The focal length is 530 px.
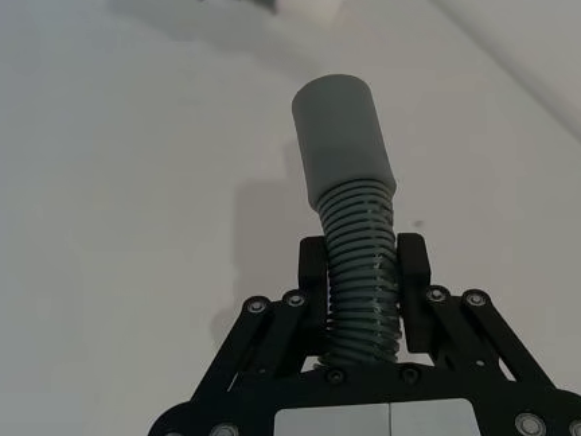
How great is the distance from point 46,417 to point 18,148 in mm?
130

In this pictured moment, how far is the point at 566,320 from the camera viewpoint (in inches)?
10.39

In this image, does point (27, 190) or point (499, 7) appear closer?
point (27, 190)

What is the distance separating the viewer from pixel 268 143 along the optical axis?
0.29 metres

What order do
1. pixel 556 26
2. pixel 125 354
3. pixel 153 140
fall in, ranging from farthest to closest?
1. pixel 556 26
2. pixel 153 140
3. pixel 125 354

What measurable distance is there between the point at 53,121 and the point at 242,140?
0.316 feet

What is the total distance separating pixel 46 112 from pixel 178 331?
137 mm

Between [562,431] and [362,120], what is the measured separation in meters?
0.10

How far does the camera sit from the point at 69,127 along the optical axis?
0.922ft

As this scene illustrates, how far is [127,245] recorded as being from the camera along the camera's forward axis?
255 millimetres

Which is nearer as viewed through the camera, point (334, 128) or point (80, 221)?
point (334, 128)

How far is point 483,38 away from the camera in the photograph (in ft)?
1.19

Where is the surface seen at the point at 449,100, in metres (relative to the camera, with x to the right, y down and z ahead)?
(0.101, -0.075, 0.325)

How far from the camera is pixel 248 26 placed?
334 mm

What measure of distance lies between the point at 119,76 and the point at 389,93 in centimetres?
15.7

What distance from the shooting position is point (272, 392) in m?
0.12

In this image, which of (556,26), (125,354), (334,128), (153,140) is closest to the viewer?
(334,128)

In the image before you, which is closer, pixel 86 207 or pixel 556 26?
pixel 86 207

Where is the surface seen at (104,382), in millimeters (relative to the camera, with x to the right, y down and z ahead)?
(-76, 67, 227)

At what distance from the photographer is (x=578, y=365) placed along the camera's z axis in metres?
0.25

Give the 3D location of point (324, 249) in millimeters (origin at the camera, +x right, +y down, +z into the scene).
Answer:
(11, 10, 163)

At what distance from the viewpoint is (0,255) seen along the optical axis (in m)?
0.25

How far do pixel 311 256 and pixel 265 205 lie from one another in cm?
11.6
